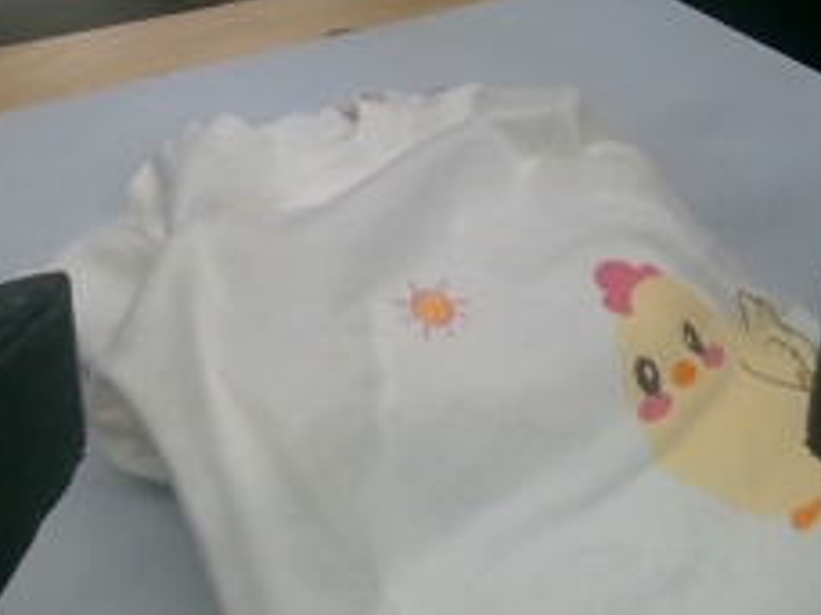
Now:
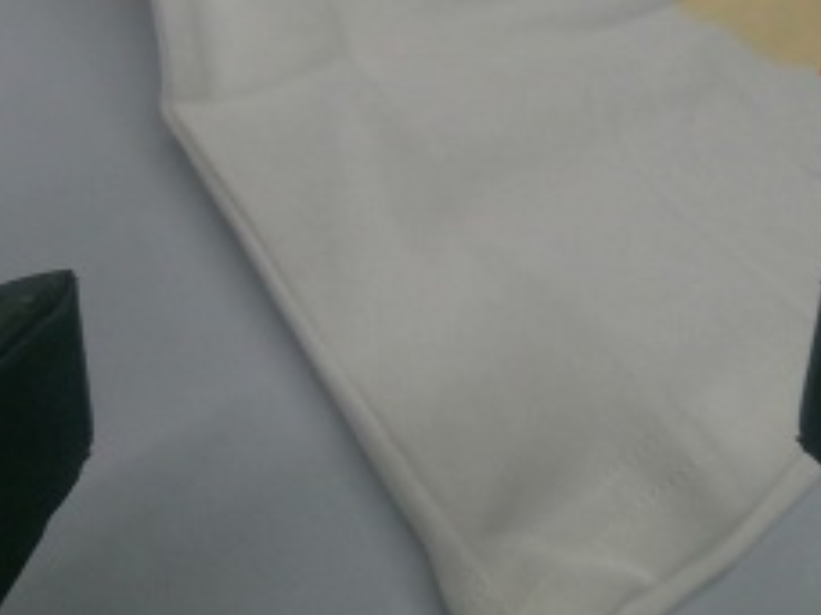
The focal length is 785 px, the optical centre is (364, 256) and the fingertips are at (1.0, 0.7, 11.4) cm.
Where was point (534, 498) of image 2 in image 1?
out of view
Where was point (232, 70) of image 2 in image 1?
out of view
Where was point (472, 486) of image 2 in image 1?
out of view
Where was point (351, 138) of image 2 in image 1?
out of view
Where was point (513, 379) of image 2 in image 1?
out of view
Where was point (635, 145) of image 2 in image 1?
out of view
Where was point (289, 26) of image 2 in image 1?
[331, 581]
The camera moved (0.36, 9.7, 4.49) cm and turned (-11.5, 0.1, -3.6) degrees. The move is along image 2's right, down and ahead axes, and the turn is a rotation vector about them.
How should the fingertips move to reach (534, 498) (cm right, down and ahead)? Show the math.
Match in image 1: out of view, so can't triangulate
Estimated depth ≈ 12.9 cm
Right of the camera = (x - centre x) · depth / focal length = (534 - 364) · 12.9 / 785 = 2.8 cm
Down from the camera = (y - centre y) · depth / focal length = (498 - 256) · 12.9 / 785 = 4.0 cm
Offset = (right, down, depth) - fingertips = (2.8, 4.0, 12.9) - (1.0, 0.7, 11.4) = (1.8, 3.3, 1.5) cm
Is that point where the fingertips would close? no
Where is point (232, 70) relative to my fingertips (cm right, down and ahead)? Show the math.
Match in image 1: out of view, so can't triangulate
Estimated depth ≈ 16.7 cm
Right of the camera = (x - centre x) · depth / focal length = (232 - 364) · 16.7 / 785 = -2.8 cm
Down from the camera = (y - centre y) · depth / focal length = (70 - 256) · 16.7 / 785 = -4.0 cm
Offset = (right, down, depth) - fingertips = (-2.8, -4.0, 16.7) - (1.0, 0.7, 11.4) = (-3.8, -4.7, 5.3) cm
Is that point where the fingertips would close? no
